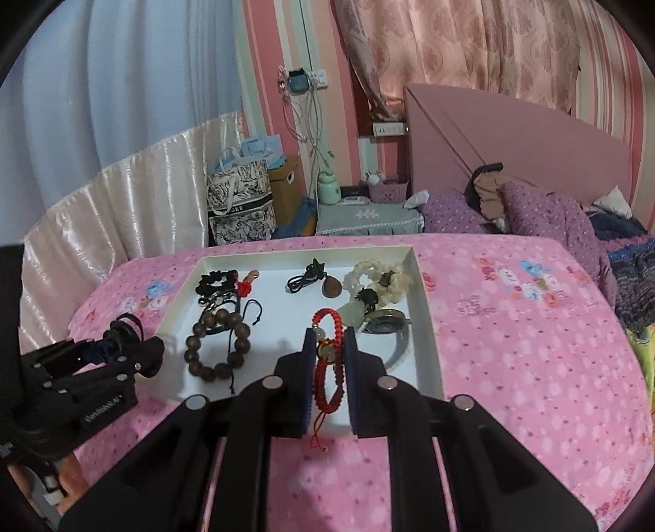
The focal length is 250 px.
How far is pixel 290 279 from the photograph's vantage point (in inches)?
13.01

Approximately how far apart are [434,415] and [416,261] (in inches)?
10.19

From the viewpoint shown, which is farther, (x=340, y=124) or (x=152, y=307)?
(x=340, y=124)

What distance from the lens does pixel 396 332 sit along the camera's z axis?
269 mm

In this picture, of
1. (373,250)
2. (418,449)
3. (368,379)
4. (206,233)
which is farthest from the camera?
(206,233)

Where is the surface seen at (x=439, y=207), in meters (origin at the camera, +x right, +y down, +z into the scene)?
(0.460, -0.254, 0.959)

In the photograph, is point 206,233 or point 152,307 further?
point 206,233

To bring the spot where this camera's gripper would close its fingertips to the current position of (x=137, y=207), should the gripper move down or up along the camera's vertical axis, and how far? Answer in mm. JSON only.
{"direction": "up", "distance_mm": 205}

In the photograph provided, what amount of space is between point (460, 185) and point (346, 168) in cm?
56.4

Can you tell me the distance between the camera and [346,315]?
289 millimetres

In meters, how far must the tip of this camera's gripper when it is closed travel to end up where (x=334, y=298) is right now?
0.192

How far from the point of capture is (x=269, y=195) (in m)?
0.946

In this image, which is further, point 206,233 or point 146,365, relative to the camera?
point 206,233

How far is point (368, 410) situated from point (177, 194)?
813mm

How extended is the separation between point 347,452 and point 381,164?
1224 millimetres

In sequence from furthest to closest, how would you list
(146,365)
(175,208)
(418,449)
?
(175,208) → (146,365) → (418,449)

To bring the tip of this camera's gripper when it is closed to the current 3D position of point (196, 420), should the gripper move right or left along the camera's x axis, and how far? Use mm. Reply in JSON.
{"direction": "left", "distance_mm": 37}

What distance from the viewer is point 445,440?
0.056 metres

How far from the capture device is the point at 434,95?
2.777 ft

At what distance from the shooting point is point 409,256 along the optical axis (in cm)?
32.9

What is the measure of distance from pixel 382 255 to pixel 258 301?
18.1 cm

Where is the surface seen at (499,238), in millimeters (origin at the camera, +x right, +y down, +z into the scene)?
(297, -53, 367)

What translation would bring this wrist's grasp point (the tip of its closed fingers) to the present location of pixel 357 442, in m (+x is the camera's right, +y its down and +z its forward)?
(0.025, 0.117, 0.055)

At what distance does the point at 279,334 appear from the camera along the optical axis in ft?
0.944

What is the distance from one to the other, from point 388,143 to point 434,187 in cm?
30.7

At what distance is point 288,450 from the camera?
7.22 inches

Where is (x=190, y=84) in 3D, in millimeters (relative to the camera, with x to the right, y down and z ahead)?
(-416, -553, 520)
